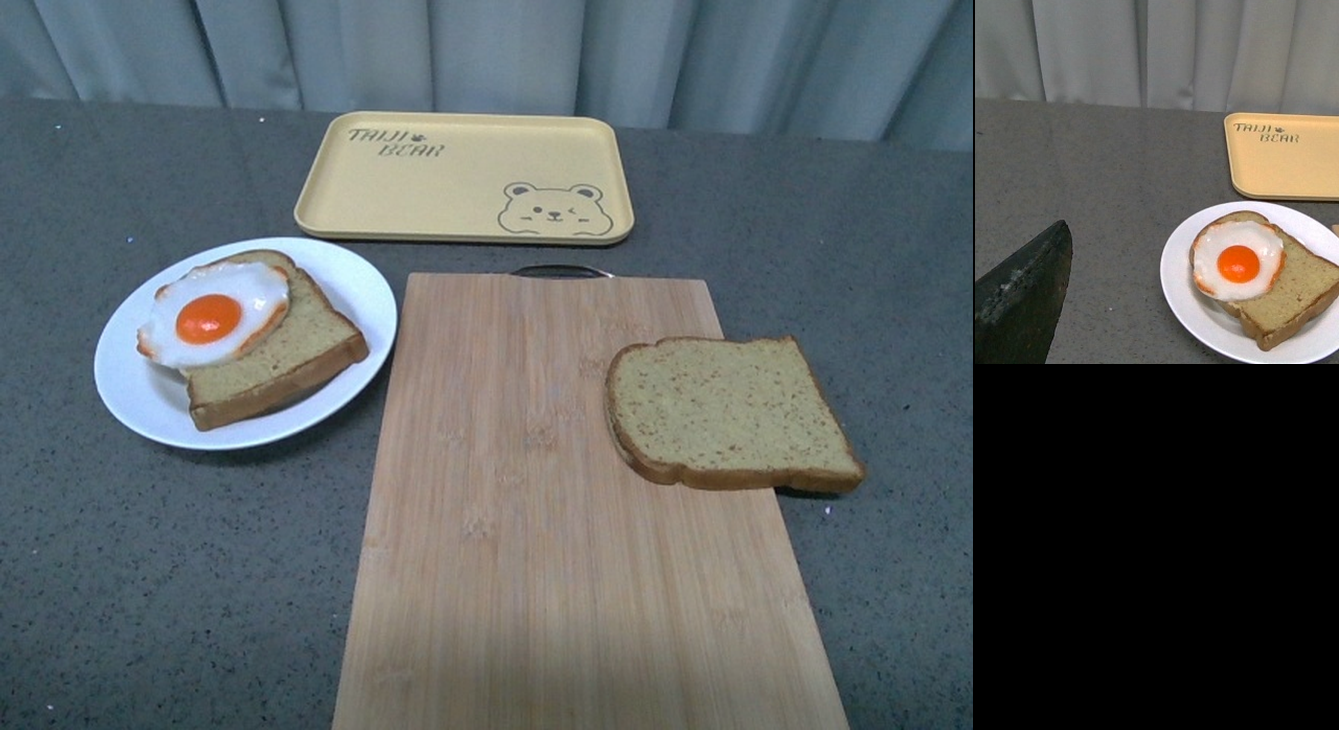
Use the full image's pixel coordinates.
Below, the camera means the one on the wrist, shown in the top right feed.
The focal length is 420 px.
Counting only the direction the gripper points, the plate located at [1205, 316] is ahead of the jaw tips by 174 millimeters.
